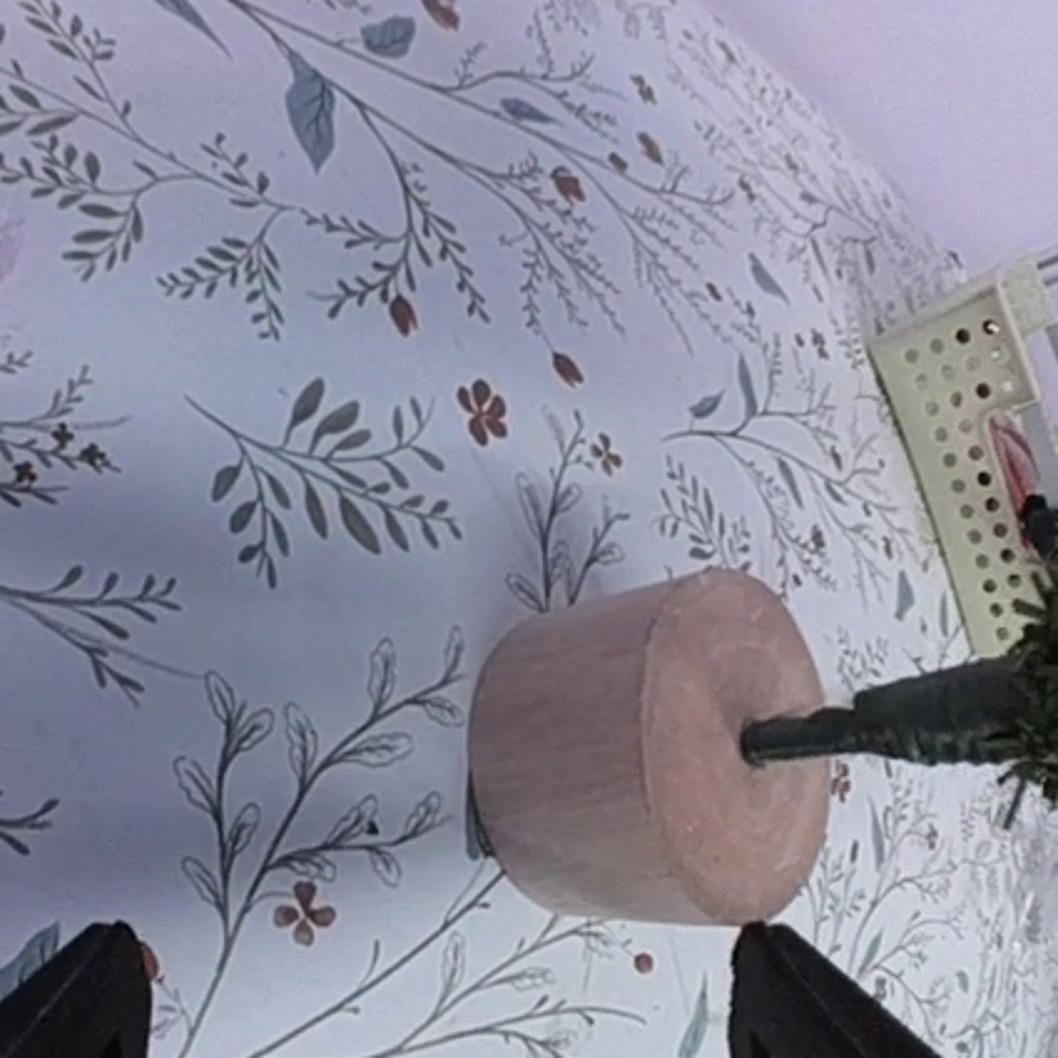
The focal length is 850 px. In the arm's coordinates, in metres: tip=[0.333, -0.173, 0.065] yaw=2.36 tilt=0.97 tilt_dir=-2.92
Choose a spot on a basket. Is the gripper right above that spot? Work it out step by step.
Basket: pixel (944, 364)
Going straight down, the gripper lands at: (229, 921)
Error right in the picture ≈ 0.347 m
Error up in the picture ≈ 0.230 m
Picture right, in the arm's axes = (cos(yaw), sin(yaw)) = (cos(2.36), sin(2.36)) = (-0.710, 0.704)
Picture up, in the arm's axes = (-sin(yaw), cos(yaw)) = (-0.704, -0.710)
Move = error right · picture right + error up · picture up = 0.347 · (-0.710, 0.704) + 0.230 · (-0.704, -0.710) = (-0.408, 0.081) m
Goal = tip + move = (0.333, -0.173) + (-0.408, 0.081) = (-0.075, -0.092) m
Distance to move = √((-0.408)² + 0.081²) = 0.416 m
Lined up (within 0.02 m)? 0.416 ≥ 0.02, so no
